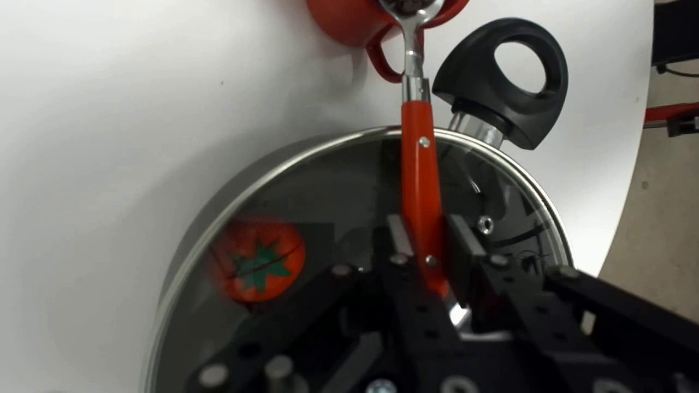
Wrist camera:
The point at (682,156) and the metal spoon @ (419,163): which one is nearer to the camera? Looks like the metal spoon @ (419,163).
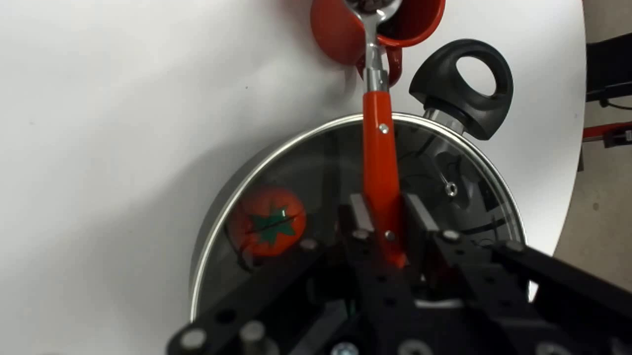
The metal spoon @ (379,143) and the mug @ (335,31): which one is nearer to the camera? Looks like the metal spoon.
